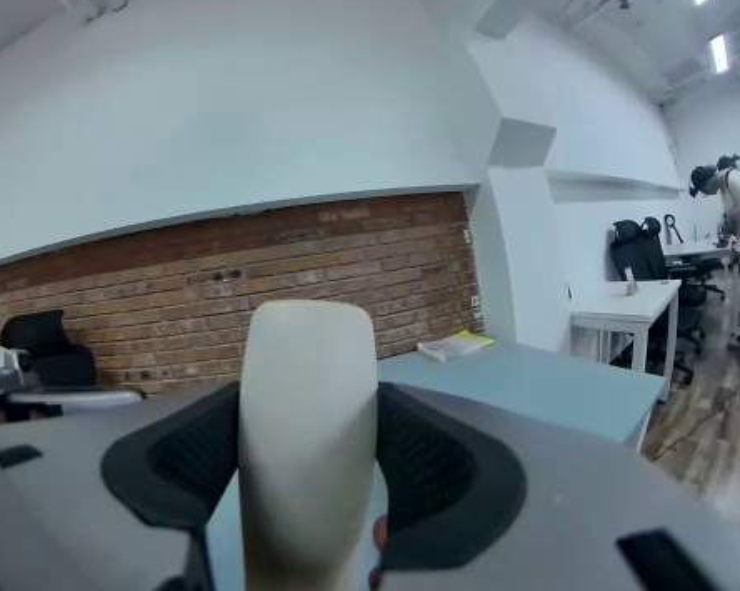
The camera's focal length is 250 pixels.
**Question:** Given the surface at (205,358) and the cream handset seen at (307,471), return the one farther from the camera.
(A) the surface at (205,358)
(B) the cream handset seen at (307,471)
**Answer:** A

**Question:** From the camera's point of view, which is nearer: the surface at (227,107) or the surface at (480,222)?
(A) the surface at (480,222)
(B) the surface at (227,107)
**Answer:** B

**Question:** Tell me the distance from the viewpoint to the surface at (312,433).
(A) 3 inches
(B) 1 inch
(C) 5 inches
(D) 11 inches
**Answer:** A

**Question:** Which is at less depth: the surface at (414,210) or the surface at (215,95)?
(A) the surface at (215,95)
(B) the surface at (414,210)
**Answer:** A

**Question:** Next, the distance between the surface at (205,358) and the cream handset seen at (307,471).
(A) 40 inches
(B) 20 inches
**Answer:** A

